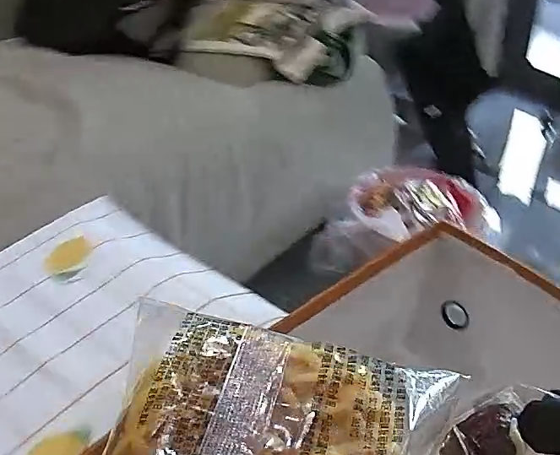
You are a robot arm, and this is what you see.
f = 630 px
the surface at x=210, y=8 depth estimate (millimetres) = 1040
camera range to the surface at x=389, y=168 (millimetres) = 1074
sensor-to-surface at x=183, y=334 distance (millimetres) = 152
